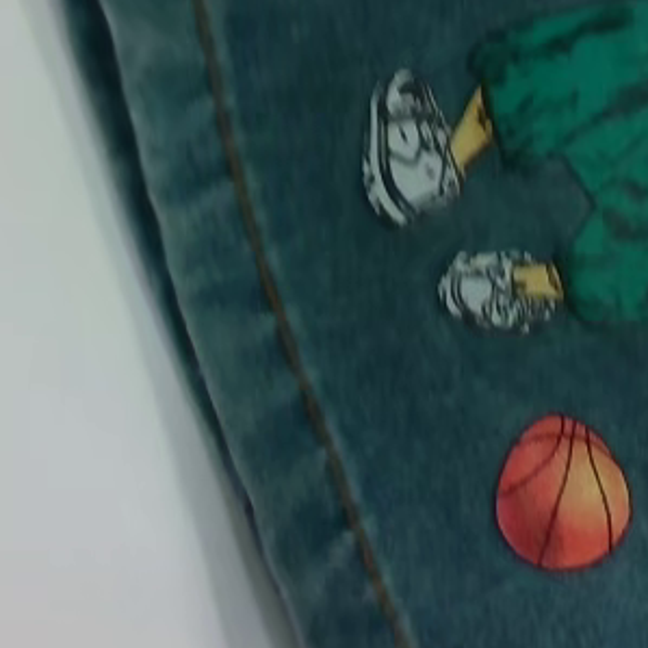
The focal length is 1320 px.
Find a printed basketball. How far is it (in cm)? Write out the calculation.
Position in the image: (564, 508)
Opposite edges: (523, 555), (603, 442)
Size in pixels = √((603 - 523)² + (555 - 442)²) = 138 px
True size ≈ 2.5 cm
Depth = focal length · true size / size in pixels = 1320 · 2.5 / 138 = 23.9 cm
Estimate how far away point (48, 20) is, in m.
0.198
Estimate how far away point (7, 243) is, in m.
0.192
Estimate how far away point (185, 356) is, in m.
0.203
